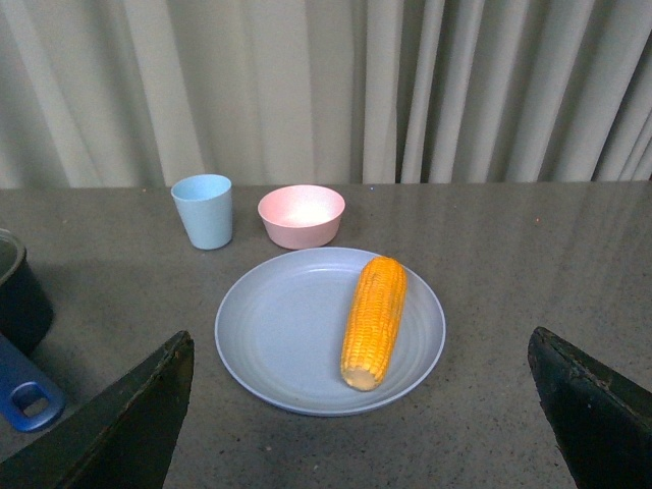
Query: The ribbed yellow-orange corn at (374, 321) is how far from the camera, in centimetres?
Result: around 36.6 cm
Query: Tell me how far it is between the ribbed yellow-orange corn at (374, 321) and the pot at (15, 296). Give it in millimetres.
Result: around 338 mm
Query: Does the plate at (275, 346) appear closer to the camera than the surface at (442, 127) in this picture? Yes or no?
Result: yes
